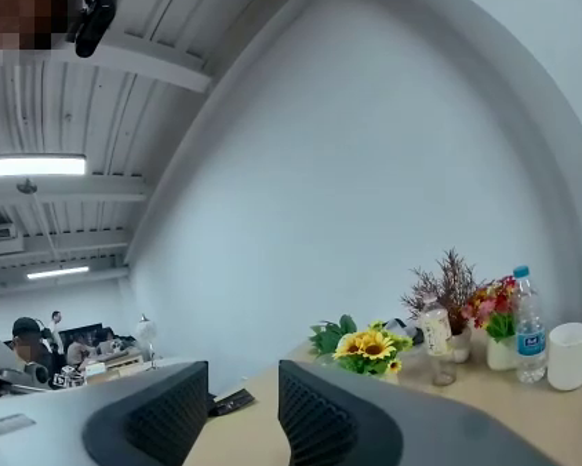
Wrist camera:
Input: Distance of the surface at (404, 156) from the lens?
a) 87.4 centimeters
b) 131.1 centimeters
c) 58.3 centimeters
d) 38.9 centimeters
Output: a) 87.4 centimeters
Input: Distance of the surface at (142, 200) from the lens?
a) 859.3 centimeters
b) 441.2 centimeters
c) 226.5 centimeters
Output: c) 226.5 centimeters
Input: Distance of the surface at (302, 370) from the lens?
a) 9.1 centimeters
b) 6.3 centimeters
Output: a) 9.1 centimeters
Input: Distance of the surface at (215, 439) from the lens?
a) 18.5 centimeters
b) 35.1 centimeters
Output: b) 35.1 centimeters
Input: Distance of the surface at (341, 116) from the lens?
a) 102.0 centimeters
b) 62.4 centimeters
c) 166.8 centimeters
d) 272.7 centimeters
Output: a) 102.0 centimeters
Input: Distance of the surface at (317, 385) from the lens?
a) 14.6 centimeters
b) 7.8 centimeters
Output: b) 7.8 centimeters
